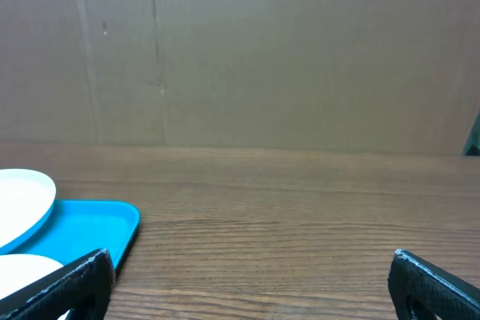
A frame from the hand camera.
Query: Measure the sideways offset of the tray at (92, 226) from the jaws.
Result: Approximately 210 mm left.
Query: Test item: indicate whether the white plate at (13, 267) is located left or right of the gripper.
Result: The white plate at (13, 267)? left.
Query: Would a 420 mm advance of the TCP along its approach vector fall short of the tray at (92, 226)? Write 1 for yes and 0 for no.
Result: 0
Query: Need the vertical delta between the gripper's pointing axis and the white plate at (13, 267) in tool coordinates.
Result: Approximately 151 mm down.
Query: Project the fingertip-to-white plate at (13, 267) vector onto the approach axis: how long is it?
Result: 147 mm more.
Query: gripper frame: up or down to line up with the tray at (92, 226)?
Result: It's down in the gripper's frame.
